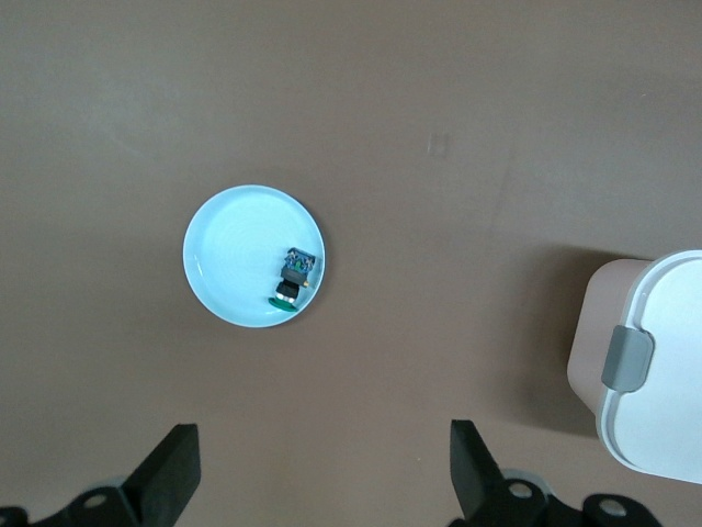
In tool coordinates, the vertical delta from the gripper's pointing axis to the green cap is 1.7 cm up.
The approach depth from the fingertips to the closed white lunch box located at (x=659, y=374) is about 25.1 cm.
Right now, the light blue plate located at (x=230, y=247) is 43.2 cm from the gripper tips.
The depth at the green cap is 53.8 cm.
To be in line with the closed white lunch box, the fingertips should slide 31.4 cm to the right.
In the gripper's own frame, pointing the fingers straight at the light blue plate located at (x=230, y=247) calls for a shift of 15.3 cm to the left and 5.4 cm up.
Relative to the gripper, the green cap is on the left.
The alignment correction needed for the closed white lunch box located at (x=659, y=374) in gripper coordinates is 31.4 cm to the right and 6.6 cm down.
